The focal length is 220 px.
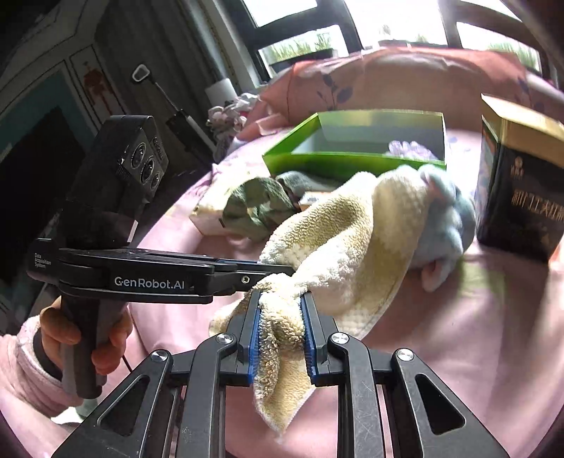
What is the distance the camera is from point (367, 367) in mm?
60

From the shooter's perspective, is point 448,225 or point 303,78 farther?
point 303,78

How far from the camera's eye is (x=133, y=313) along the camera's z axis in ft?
0.923

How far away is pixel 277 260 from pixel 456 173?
325mm

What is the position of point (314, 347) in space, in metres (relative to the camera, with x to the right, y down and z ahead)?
(0.013, 0.040, 0.074)

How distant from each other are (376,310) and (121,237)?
18.2cm

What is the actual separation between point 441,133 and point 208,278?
1.395 ft

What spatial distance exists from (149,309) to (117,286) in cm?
24.7

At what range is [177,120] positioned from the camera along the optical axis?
3.691ft

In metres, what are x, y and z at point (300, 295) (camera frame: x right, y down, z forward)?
(0.010, 0.029, 0.113)

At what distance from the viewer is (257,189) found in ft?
0.877

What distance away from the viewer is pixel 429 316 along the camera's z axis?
145 mm

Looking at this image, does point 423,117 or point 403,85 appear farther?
point 403,85

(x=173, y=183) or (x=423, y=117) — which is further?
(x=173, y=183)

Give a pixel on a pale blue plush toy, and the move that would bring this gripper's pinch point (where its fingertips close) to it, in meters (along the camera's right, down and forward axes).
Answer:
[444,218], offset (0.124, -0.054, 0.003)

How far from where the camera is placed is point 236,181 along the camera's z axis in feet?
1.097

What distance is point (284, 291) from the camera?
11.3cm

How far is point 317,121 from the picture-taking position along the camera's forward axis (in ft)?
1.377
